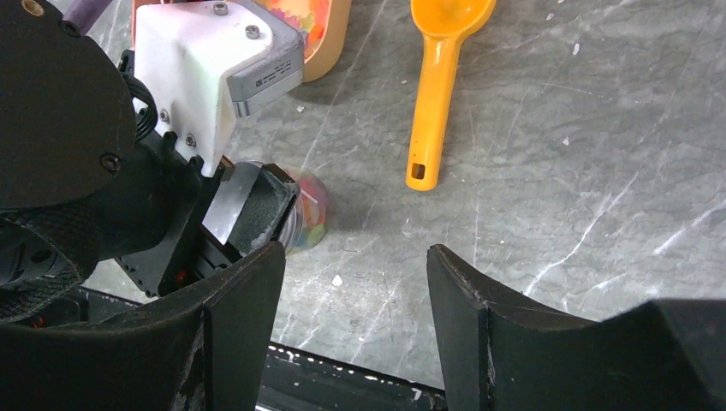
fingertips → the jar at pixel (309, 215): 16.1 centimetres
